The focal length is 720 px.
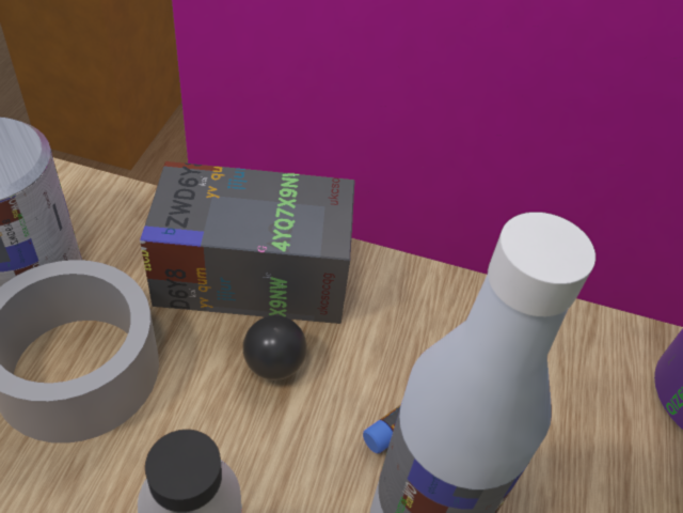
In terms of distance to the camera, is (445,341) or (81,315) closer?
(445,341)

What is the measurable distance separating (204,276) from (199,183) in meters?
0.06

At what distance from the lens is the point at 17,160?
40.4 cm

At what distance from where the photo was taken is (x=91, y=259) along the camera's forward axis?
0.50 meters

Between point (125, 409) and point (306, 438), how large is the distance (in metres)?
0.11

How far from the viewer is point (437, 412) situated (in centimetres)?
27.7

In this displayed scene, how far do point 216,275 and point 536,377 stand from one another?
9.62 inches

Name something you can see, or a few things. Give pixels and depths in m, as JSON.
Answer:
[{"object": "bottle", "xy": [487, 378], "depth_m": 0.258}, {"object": "ball", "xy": [274, 347], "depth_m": 0.424}, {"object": "box", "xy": [249, 242], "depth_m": 0.436}]

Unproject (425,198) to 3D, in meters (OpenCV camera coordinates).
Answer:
(0.107, -0.075, 0.917)

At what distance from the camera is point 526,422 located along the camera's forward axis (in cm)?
27.0

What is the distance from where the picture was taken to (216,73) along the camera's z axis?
0.87 meters

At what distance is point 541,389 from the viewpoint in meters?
0.27

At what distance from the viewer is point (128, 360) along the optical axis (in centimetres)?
39.6

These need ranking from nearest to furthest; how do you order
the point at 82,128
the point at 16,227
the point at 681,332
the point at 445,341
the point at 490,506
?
1. the point at 445,341
2. the point at 490,506
3. the point at 16,227
4. the point at 681,332
5. the point at 82,128

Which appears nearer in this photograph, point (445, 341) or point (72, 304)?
point (445, 341)

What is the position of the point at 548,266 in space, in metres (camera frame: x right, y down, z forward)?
(0.064, 0.003, 0.221)

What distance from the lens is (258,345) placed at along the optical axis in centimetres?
42.6

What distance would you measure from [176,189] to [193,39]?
0.44 metres
